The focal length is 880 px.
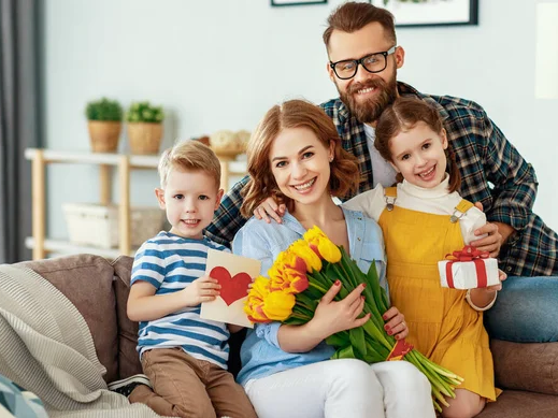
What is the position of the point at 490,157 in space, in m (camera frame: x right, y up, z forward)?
(0.65, 0.16, 2.70)

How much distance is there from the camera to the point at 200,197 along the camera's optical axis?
2.21 meters

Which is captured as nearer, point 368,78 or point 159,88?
point 368,78

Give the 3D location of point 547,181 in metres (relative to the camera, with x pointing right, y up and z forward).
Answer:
(1.13, 0.12, 3.68)

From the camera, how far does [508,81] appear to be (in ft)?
12.2

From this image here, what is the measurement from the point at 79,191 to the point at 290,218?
3208mm

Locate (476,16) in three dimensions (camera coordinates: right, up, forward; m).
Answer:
(0.84, 0.82, 3.75)

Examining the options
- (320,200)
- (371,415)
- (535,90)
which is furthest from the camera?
(535,90)

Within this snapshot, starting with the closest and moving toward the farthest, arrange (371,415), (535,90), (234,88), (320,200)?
(371,415) < (320,200) < (535,90) < (234,88)

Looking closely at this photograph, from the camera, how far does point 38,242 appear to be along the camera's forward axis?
15.7ft

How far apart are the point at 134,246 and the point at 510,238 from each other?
2295mm

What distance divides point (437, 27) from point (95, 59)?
6.83 ft

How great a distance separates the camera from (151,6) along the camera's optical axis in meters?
4.74

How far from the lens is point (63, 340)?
6.68 ft

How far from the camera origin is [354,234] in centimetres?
224

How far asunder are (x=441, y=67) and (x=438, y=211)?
1.67m

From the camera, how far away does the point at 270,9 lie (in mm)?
4355

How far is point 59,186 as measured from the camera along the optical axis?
5.30 m

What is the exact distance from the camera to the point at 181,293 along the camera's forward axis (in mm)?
2084

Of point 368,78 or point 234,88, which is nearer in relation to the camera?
point 368,78

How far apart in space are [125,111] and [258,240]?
2867mm

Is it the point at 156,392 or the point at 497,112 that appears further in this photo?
the point at 497,112

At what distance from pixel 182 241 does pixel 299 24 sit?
230cm
